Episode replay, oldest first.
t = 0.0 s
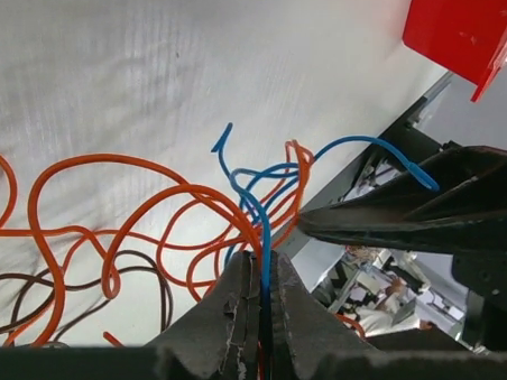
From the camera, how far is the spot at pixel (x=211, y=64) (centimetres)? 18.5 cm
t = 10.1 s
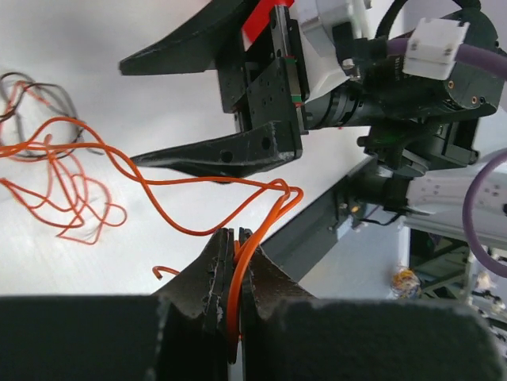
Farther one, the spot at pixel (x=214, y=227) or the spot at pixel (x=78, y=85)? The spot at pixel (x=214, y=227)
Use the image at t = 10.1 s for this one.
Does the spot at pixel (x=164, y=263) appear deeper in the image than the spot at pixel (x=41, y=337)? Yes
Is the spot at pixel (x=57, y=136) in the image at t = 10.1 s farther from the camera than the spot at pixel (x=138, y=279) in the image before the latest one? Yes
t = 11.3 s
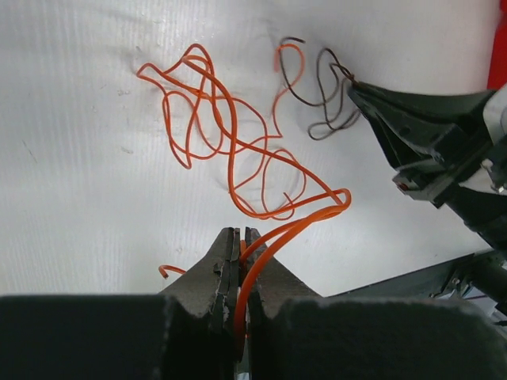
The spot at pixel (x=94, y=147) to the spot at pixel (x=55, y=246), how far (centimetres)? 8.1 cm
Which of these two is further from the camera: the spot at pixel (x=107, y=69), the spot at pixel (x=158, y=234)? The spot at pixel (x=158, y=234)
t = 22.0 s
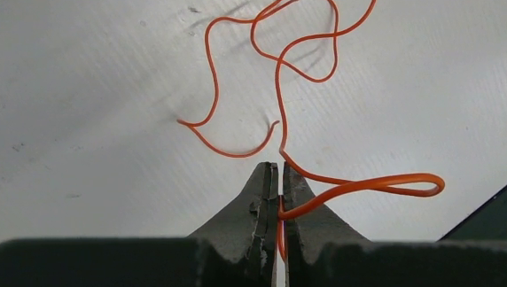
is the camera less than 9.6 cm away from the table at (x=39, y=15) No
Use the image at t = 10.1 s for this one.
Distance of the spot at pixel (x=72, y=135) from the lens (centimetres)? 29.7 cm
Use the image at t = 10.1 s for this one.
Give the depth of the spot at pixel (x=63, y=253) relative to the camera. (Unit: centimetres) 30.9 cm
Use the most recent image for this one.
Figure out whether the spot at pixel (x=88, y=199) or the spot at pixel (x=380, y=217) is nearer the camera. The spot at pixel (x=88, y=199)
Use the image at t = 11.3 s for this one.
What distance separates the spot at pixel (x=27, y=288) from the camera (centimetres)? 24.6 cm
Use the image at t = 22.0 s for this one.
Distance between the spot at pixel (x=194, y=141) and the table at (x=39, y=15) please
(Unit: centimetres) 10.5 cm
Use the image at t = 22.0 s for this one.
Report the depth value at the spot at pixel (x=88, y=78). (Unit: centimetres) 21.4 cm
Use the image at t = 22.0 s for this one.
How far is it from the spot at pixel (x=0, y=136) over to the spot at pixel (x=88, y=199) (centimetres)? 5.6 cm
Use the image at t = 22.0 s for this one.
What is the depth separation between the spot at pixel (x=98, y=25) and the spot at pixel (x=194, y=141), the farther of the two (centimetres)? 3.5 cm
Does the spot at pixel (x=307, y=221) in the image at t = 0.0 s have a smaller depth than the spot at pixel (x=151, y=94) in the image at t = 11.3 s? Yes
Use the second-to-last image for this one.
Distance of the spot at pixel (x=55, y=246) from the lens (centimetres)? 24.1 cm
